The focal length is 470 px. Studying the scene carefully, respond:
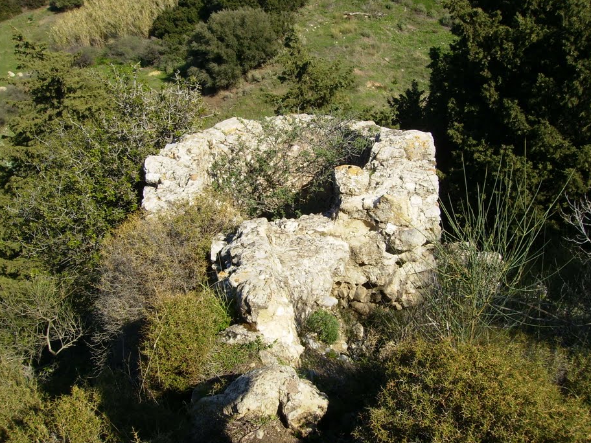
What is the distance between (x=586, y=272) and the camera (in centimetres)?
611

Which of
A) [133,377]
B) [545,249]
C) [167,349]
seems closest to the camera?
[167,349]

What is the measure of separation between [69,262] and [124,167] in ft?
6.03

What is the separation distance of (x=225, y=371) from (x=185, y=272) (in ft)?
6.20

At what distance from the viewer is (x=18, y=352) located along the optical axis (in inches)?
305

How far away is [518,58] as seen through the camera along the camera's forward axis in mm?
8135

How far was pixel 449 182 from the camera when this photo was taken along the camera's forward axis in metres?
8.51

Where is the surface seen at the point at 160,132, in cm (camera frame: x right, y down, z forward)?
(-259, -171, 896)

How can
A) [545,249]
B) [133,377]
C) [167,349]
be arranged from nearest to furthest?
[167,349]
[133,377]
[545,249]

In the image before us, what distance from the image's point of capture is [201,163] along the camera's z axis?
7.84m

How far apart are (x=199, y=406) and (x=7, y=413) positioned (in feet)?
9.05

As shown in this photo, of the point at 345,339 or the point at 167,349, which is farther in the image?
the point at 345,339

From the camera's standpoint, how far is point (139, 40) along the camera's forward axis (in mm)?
27426

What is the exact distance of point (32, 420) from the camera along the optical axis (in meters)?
4.34

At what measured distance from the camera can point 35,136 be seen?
9770mm

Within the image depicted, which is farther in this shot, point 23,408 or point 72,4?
point 72,4

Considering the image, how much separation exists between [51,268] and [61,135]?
9.59 ft

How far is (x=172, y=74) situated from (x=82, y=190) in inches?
652

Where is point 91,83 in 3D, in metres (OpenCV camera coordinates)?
(-4.71, -3.17, 10.78)

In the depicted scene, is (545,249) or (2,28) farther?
(2,28)

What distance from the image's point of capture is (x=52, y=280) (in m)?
7.71

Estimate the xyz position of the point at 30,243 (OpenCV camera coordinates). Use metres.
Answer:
(-4.43, 0.37, 7.81)

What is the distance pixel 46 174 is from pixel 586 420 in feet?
29.8
